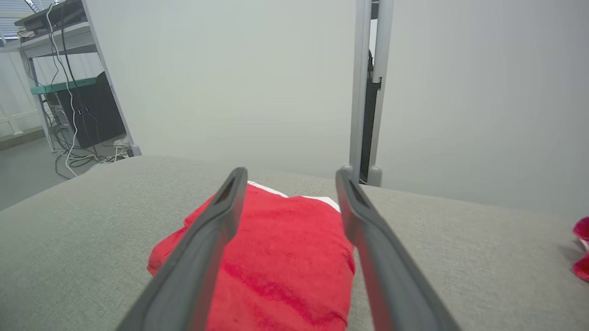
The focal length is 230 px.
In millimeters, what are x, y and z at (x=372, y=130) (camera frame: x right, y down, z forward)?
(235, -99, 674)

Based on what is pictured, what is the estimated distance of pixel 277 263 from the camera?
0.17 meters

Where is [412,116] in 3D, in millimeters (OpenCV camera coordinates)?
(319, -126, 606)

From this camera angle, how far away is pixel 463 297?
0.636ft

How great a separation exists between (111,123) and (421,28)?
2.23 metres

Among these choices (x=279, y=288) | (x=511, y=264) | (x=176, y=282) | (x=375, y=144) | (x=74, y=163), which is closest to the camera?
(x=176, y=282)

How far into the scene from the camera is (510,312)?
0.584ft

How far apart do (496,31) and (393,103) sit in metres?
0.25

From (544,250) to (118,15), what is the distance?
1286mm

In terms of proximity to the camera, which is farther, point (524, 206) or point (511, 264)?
point (524, 206)

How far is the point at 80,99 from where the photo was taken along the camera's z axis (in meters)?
1.69

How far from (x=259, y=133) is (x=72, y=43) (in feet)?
4.20

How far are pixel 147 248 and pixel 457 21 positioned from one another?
711 millimetres

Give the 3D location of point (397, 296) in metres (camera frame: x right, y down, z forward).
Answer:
(0.026, 0.034, 0.056)

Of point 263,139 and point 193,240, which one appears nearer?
point 193,240

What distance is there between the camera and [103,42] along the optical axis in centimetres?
91.0

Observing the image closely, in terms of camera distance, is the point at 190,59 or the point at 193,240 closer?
the point at 193,240

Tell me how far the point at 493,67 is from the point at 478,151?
207 mm

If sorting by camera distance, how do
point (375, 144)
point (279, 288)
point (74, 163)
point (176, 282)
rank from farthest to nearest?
point (74, 163) → point (375, 144) → point (279, 288) → point (176, 282)

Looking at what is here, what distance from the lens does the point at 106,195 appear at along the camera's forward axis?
39.1cm

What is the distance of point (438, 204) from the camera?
0.33m

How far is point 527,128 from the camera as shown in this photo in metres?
0.52

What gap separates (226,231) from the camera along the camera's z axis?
80mm
